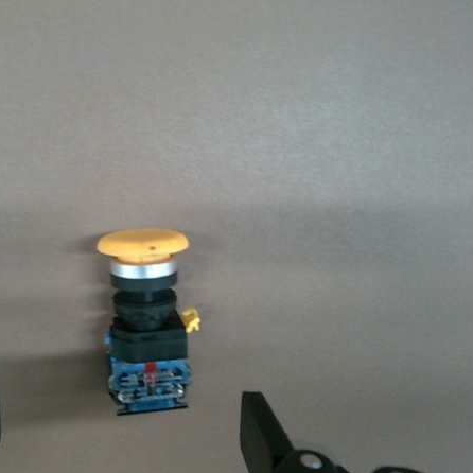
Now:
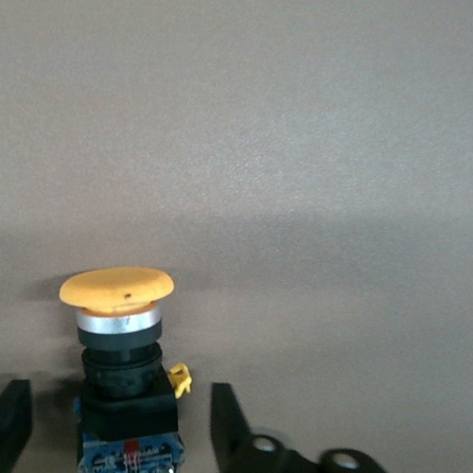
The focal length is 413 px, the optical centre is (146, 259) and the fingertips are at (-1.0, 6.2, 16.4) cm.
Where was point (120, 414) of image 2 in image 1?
[142, 342]
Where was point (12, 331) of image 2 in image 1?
[57, 276]
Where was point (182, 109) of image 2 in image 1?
[200, 99]
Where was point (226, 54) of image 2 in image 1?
[239, 52]
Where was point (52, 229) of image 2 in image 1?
[90, 196]
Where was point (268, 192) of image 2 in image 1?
[270, 170]
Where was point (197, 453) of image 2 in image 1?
[202, 377]
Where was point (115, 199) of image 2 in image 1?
[142, 173]
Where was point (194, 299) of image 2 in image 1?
[204, 257]
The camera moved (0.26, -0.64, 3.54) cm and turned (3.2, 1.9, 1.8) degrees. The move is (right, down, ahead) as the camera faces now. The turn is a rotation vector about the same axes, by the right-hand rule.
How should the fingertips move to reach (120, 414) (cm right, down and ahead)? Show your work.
In image 1: (142, 342)
Lens distortion: small
Without the rotation = (142, 342) rotated by (-3.2, -1.9, -1.8) degrees = (131, 367)
Disparity in y = 367 − 414 = -47 px
Pixels from centre = 367 − 259 = 108 px
Depth = (focal length × move down − pixels from centre × move ahead) / disparity = (413 × (-0.64) − 108 × 3.54) / (-47) = (-264.32 − 382.32) / (-47) = -646.64 / (-47) = 13.8 cm
Right of the camera = (x − centre x) × depth / focal length = (120 − 146) × 13.8 / 413 = -0.9 cm
Down from the camera = (y − centre y) × depth / focal length = (414 − 259) × 13.8 / 413 = 5.2 cm
From the fingertips = (right, down, depth) − fingertips = (-0.9, 5.2, 13.8) − (-1.0, 6.2, 16.4) = (0.1, -1.0, -2.6) cm
Would the fingertips close on that exact spot? maybe
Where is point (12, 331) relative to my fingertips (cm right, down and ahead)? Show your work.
In image 1: (57, 276)
Lens distortion: small
Without the rotation = (57, 276) rotated by (-3.2, -1.9, -1.8) degrees = (43, 302)
Disparity in x = 43 − 12 = 31 px
Pixels from centre = 43 − 146 = -103 px
Depth = (focal length × move right − pixels from centre × move ahead) / disparity = (413 × 0.26 − (-103) × 3.54) / 31 = (107.38 − (-364.62)) / 31 = 472 / 31 = 15.2 cm
Right of the camera = (x − centre x) × depth / focal length = (12 − 146) × 15.2 / 413 = -4.9 cm
Down from the camera = (y − centre y) × depth / focal length = (331 − 259) × 15.2 / 413 = 2.6 cm
From the fingertips = (right, down, depth) − fingertips = (-4.9, 2.6, 15.2) − (-1.0, 6.2, 16.4) = (-3.9, -3.6, -1.2) cm
Would the fingertips close on that exact spot? no
